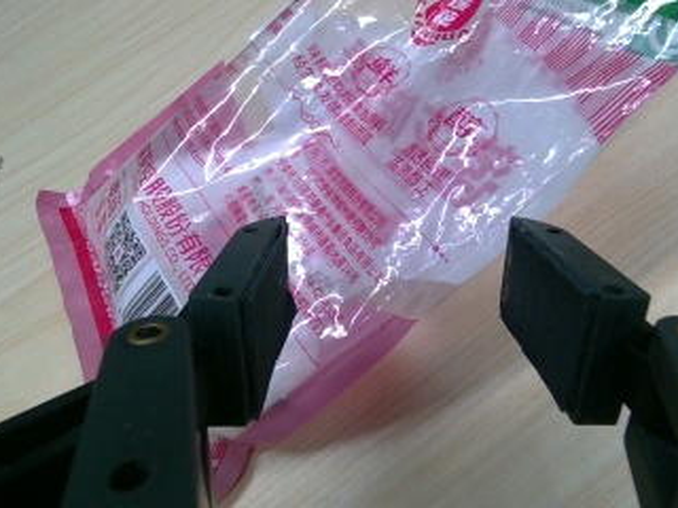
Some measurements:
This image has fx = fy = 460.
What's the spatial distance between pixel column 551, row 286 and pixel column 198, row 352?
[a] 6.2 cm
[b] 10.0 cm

a

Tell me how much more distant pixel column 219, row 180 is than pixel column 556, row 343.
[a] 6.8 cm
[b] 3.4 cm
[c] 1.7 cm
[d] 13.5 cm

a

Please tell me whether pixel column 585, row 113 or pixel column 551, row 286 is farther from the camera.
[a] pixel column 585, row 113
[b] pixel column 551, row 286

a

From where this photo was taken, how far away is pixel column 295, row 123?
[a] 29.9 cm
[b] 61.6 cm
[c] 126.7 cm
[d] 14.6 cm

d

